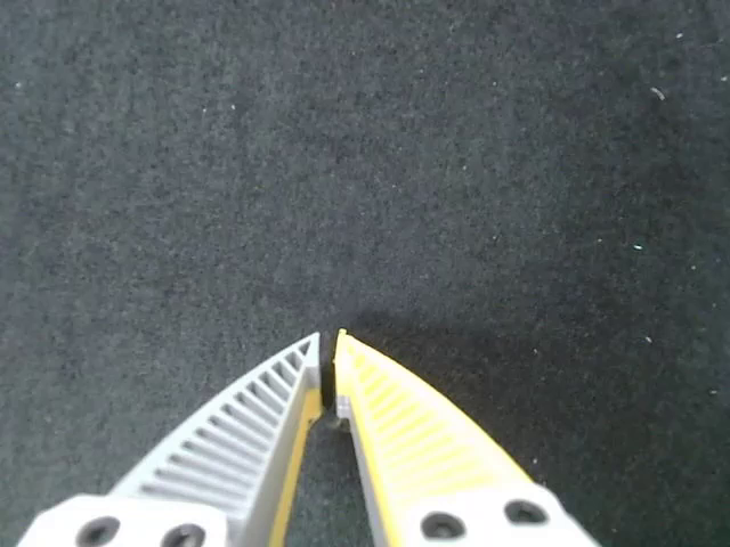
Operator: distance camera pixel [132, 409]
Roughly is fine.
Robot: about 13 centimetres
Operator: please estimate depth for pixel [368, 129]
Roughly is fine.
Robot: about 13 centimetres
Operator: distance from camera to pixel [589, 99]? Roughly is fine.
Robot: about 13 centimetres
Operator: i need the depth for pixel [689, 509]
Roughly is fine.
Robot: about 13 centimetres
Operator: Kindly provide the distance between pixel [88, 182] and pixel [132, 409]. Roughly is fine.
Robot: about 6 centimetres
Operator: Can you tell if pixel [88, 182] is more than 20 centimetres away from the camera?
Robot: no
